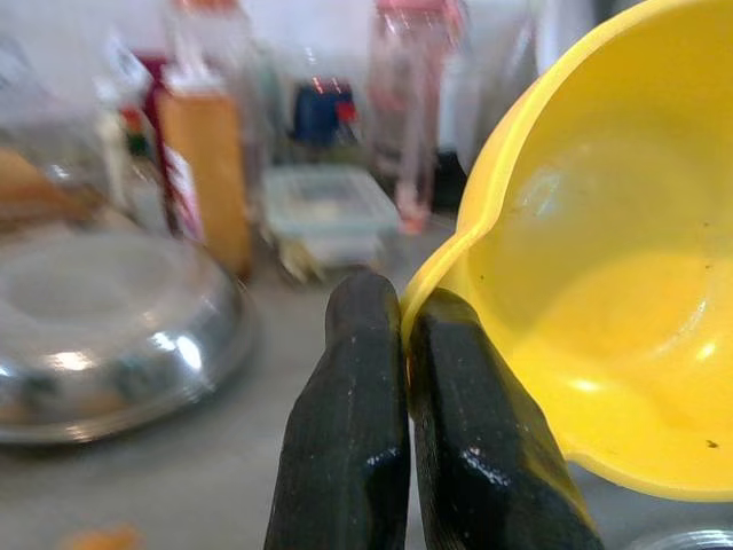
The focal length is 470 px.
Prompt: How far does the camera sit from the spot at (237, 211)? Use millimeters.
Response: around 361 millimeters

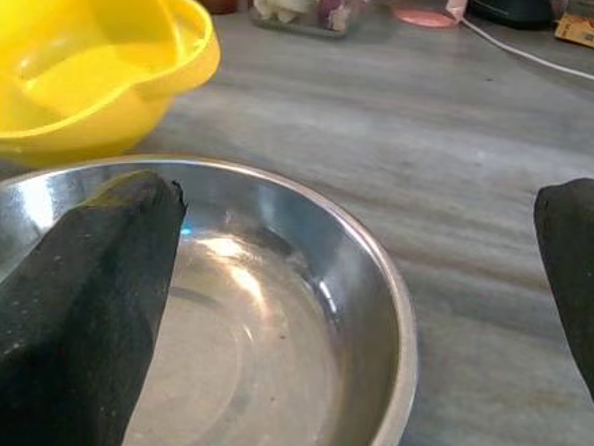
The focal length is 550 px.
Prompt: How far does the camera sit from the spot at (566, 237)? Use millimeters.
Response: around 89 millimeters

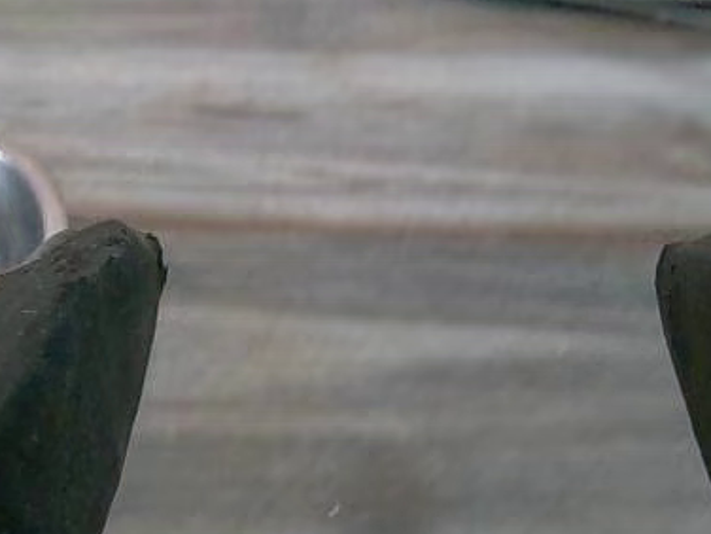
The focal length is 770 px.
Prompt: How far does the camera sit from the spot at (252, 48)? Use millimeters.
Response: around 333 millimeters

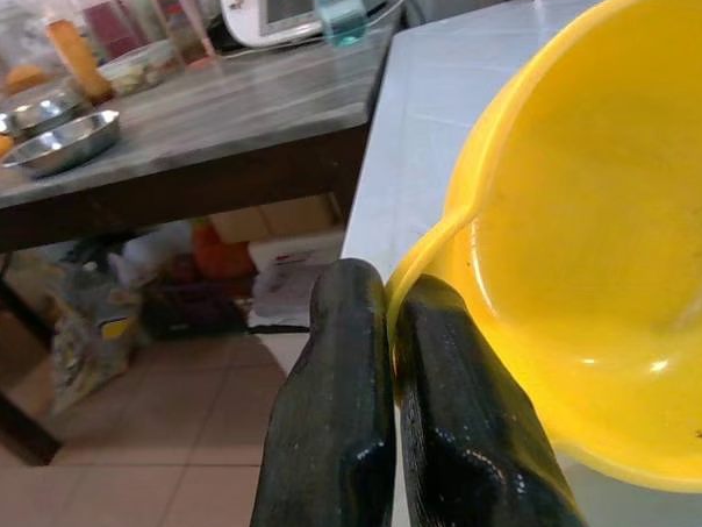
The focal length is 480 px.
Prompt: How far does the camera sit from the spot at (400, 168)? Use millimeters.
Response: around 311 millimeters

